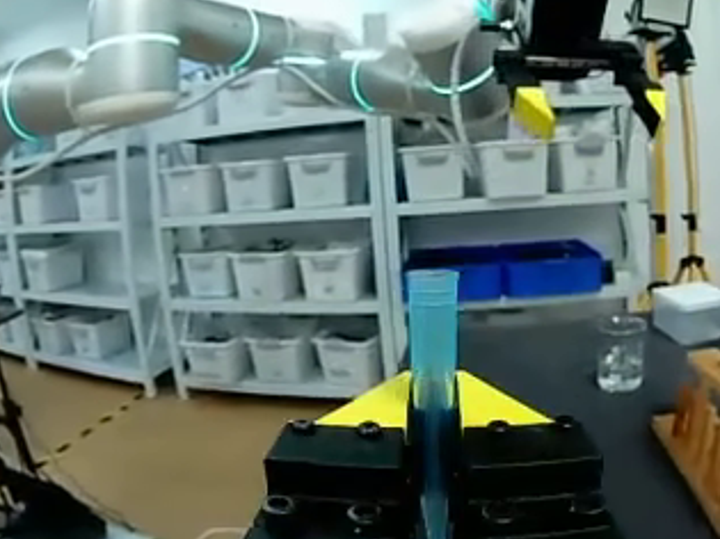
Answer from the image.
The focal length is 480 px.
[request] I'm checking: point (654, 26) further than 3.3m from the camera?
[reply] no
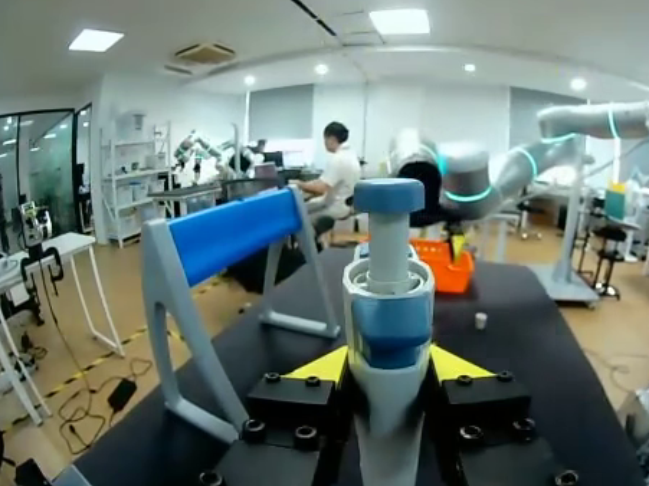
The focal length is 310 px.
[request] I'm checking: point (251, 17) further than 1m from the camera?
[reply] yes
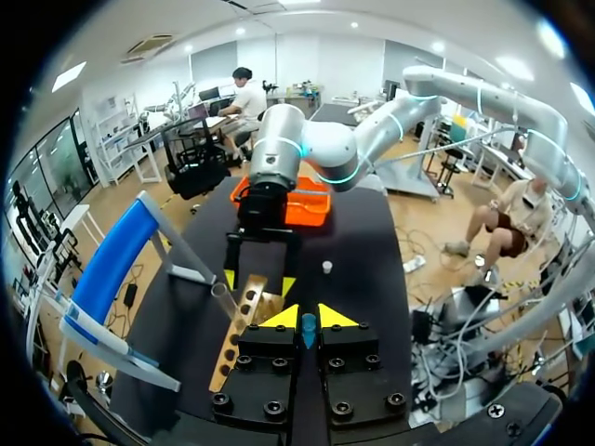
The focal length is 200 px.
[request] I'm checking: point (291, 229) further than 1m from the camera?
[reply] no
